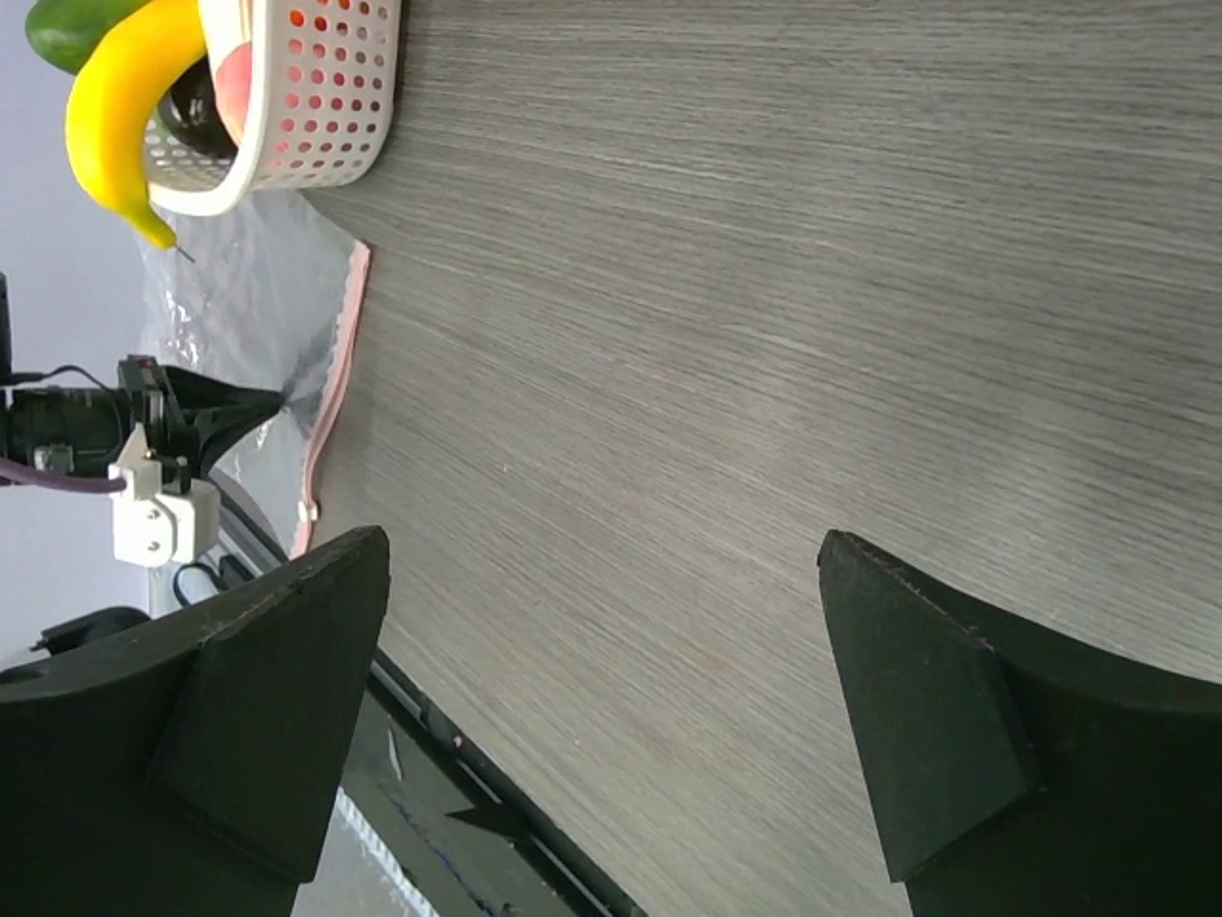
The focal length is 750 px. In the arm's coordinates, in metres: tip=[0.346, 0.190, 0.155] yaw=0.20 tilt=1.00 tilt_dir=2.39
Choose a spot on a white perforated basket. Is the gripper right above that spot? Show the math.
White perforated basket: pixel (325, 52)
Spot straight below the gripper: (884, 477)
Error right in the image ≈ -0.252 m
Error up in the image ≈ 0.186 m
Image right, in the arm's axes = (cos(yaw), sin(yaw)) = (cos(0.20), sin(0.20)) = (0.980, 0.199)
Image up, in the arm's axes = (-sin(yaw), cos(yaw)) = (-0.199, 0.980)
Move = error right × image right + error up × image up = -0.252 × (0.980, 0.199) + 0.186 × (-0.199, 0.980) = (-0.284, 0.132) m
Target = tip + move = (0.346, 0.190) + (-0.284, 0.132) = (0.062, 0.322) m
Length of the move = √((-0.284)² + 0.132²) = 0.313 m
Lined up (within 0.02 m)? 0.313 ≥ 0.02, so no
